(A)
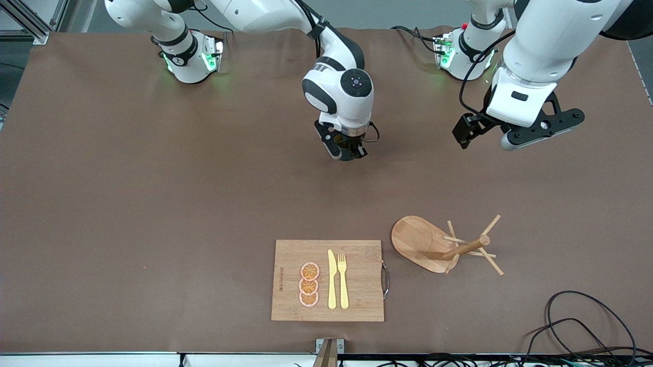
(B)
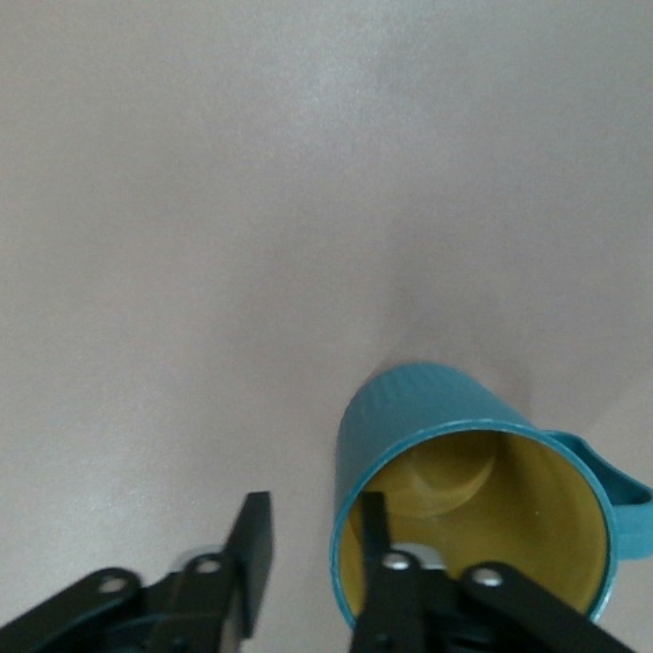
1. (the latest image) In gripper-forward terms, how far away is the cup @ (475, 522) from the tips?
Around 1.9 inches.
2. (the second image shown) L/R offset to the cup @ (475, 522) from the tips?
2.5 inches to the right.
